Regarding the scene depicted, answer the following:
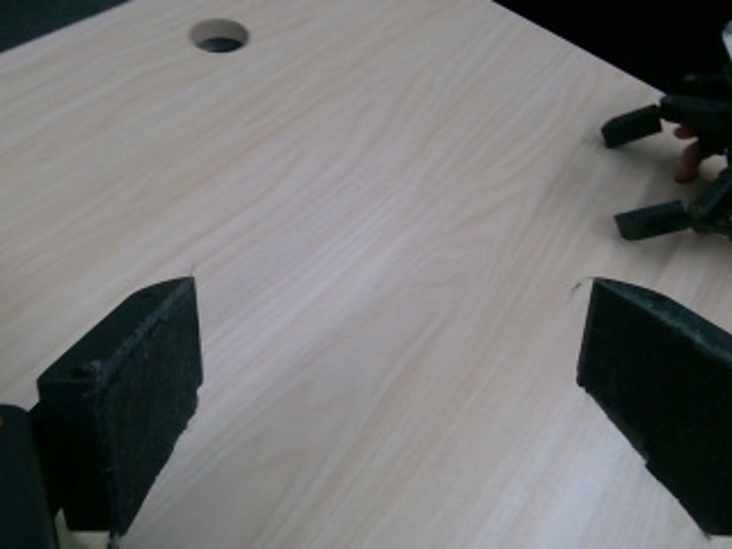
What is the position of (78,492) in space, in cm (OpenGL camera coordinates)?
(-3.8, -2.9, -6.5)

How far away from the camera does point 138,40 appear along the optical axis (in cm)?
39.0

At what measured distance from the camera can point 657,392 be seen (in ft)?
0.26

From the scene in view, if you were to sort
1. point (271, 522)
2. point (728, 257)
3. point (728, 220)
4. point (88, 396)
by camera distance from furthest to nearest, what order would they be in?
point (728, 257), point (728, 220), point (271, 522), point (88, 396)

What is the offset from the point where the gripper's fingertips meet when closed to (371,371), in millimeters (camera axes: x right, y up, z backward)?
(-2, -46, -159)

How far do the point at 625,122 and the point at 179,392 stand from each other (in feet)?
1.34

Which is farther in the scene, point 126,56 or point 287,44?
point 287,44

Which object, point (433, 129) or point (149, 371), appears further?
point (433, 129)

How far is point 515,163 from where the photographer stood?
38.3cm

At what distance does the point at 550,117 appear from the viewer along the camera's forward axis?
16.51 inches

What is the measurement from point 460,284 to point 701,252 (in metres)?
0.19

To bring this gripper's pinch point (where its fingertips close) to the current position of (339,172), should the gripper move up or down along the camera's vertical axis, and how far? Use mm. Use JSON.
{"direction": "up", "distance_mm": 79}

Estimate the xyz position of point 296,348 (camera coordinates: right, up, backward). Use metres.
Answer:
(-0.038, -0.041, -0.273)

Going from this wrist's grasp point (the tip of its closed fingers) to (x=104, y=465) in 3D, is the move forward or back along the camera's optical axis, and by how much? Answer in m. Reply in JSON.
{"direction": "back", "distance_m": 0.050}

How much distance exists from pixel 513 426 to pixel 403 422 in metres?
0.06

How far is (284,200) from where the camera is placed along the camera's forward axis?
32.6 centimetres

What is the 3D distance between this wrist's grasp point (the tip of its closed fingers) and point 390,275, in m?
0.20

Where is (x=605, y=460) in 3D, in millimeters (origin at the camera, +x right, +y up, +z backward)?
(128, -100, -268)

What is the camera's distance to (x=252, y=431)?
9.69 inches

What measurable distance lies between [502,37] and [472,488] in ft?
1.33

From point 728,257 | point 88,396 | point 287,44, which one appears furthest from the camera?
point 287,44

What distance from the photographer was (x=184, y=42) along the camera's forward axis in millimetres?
398

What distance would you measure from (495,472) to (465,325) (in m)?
0.08

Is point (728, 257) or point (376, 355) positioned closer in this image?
point (376, 355)

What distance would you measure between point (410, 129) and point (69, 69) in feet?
0.85

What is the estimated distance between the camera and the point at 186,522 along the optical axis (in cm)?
22.0

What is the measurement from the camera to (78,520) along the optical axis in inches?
2.58
